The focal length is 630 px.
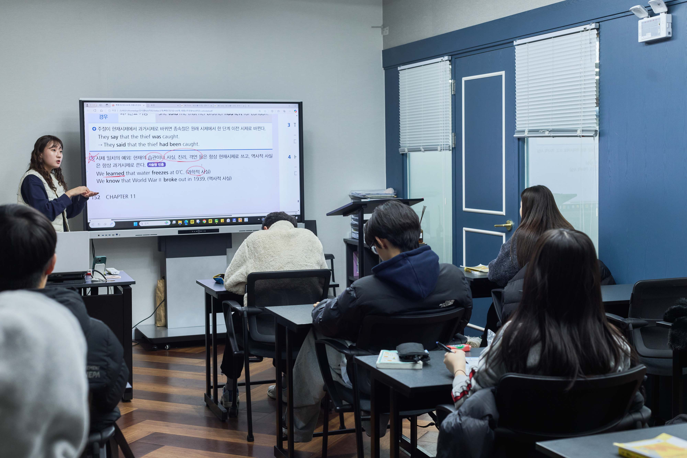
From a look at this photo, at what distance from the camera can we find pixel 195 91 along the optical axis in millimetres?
5328

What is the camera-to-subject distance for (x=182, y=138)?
5.02 metres

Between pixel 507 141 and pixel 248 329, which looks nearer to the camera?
pixel 248 329

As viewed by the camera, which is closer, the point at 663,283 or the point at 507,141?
the point at 663,283

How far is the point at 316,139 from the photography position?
5.80 metres

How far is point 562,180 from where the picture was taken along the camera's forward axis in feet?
13.3

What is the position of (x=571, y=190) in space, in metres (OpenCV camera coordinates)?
(1.46, -0.25, 4.00)

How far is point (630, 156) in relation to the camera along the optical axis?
357 centimetres

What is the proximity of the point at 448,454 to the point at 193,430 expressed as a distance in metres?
2.08

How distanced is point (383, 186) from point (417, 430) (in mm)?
3196

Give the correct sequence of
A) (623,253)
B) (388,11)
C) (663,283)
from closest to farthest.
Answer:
(663,283) → (623,253) → (388,11)

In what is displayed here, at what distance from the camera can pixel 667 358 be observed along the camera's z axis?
2.78m

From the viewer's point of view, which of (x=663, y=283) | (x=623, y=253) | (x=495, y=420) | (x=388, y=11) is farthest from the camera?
(x=388, y=11)

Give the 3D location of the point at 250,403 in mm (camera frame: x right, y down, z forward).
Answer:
(-467, 874, 3139)

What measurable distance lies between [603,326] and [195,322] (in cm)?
412

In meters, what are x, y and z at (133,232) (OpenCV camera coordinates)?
(-1.64, 0.03, 4.90)

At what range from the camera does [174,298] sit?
5.14 meters

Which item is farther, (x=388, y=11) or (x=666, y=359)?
(x=388, y=11)

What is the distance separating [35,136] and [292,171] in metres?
2.02

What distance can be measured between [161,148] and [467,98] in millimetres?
2435

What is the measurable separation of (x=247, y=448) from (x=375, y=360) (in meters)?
1.38

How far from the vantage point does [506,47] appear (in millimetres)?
4469

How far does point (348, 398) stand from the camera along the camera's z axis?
2430 millimetres
